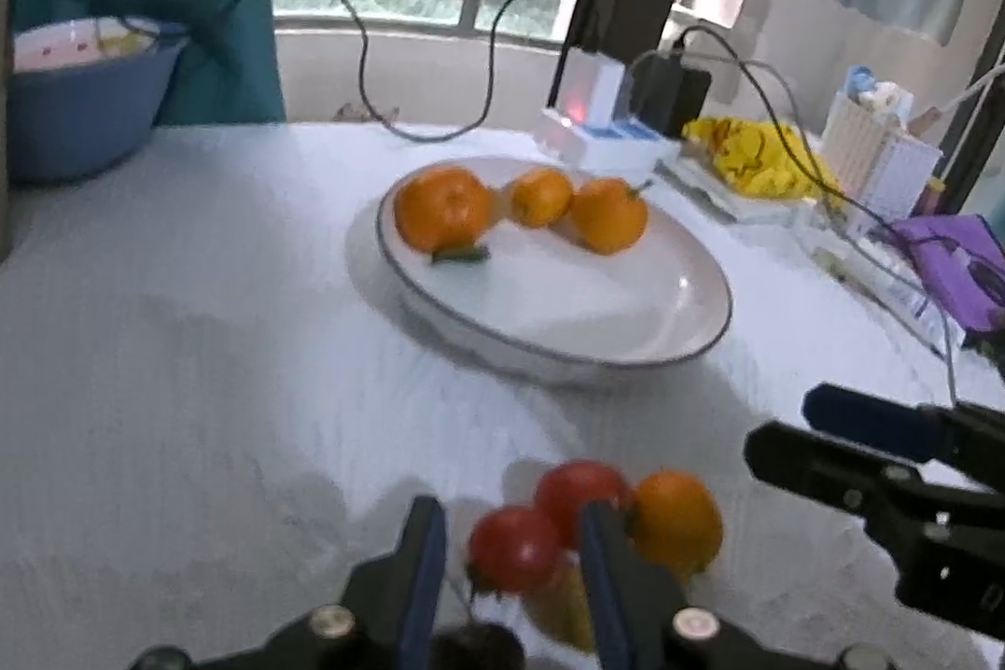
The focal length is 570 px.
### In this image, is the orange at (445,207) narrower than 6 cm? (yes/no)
Yes.

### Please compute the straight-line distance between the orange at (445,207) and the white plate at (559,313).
Approximately 7.2 cm.

